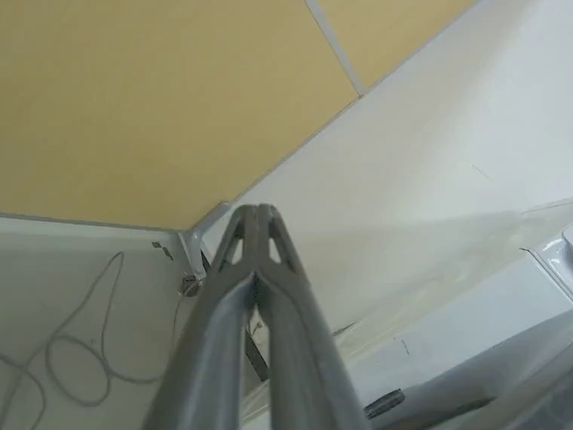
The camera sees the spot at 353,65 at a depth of 83.2 cm.
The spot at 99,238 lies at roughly 96.9 cm from the camera.
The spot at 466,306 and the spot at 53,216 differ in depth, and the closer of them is the spot at 466,306.
